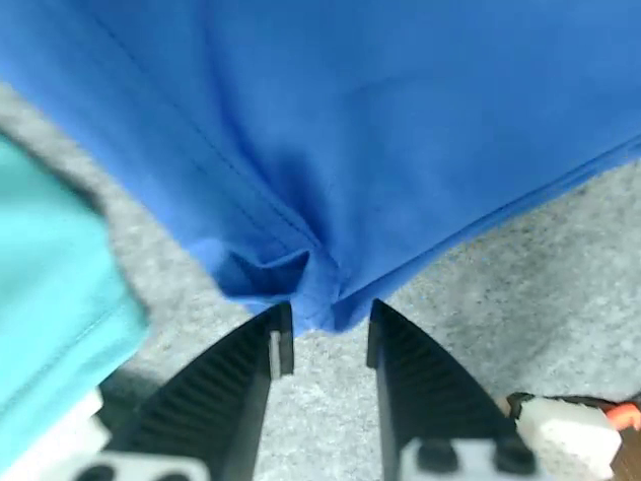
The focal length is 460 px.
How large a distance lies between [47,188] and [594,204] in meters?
0.18

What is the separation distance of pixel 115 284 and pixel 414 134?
106 millimetres

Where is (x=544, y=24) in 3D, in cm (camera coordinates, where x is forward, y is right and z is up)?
(12.9, 6.3, 6.1)

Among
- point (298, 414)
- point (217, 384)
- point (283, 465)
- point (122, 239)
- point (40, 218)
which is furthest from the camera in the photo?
point (283, 465)

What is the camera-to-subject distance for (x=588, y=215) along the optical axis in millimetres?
174

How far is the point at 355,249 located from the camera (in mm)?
147

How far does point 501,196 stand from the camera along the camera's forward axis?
0.16 m

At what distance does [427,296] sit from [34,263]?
13.5 cm

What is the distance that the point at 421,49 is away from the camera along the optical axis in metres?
0.13

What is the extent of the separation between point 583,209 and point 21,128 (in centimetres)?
18.5

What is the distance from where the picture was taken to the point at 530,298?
195mm

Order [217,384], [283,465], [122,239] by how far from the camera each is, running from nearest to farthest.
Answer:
[217,384] → [122,239] → [283,465]

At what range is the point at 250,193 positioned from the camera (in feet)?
0.45

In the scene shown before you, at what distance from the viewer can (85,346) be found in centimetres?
14.3

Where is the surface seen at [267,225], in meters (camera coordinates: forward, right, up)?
(0.140, -0.016, 0.005)

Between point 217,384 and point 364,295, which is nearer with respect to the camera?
point 217,384

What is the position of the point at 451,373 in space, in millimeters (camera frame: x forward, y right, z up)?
(100, 29, -29)

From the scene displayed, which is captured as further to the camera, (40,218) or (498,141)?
(498,141)

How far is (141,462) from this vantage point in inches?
2.90

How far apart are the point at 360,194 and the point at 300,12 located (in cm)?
5.4

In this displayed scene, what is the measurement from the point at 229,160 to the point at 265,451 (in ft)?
0.50

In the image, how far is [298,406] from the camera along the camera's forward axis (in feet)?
0.68

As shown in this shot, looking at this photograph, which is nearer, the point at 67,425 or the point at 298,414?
the point at 67,425
